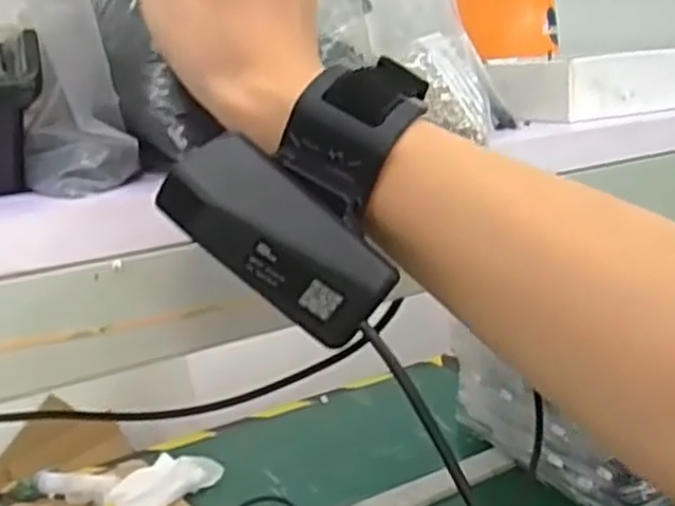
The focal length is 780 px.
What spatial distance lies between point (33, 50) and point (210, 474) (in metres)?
0.78

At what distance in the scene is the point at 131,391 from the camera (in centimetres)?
198.8

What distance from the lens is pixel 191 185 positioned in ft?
0.74

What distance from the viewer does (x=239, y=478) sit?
3.330 feet

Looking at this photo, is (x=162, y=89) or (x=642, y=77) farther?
(x=642, y=77)

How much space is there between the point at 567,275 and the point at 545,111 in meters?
0.21

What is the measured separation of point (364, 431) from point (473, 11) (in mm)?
657

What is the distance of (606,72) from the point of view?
0.41 m

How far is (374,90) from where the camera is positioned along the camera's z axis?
248 millimetres

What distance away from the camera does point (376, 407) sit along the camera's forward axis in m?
1.16

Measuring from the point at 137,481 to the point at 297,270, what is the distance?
74.6 cm

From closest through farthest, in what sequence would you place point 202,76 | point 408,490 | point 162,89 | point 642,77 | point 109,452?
point 202,76, point 162,89, point 642,77, point 408,490, point 109,452

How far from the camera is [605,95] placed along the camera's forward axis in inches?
16.22

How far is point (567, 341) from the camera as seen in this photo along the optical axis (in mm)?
222

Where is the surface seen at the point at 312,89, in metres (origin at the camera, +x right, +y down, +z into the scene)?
(-0.008, -0.053, 0.250)

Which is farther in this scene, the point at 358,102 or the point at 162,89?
the point at 162,89

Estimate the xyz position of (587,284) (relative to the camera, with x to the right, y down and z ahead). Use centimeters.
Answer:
(7.0, 0.9, 21.7)

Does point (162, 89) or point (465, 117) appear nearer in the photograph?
point (162, 89)

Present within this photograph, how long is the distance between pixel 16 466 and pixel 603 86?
1.81 meters

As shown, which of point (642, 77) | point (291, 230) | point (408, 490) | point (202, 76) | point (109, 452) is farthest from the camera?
point (109, 452)

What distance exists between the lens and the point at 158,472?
91.2cm

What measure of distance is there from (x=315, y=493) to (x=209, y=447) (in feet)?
0.61

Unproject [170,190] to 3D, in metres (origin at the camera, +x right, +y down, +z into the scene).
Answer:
(-0.049, -0.018, 0.231)
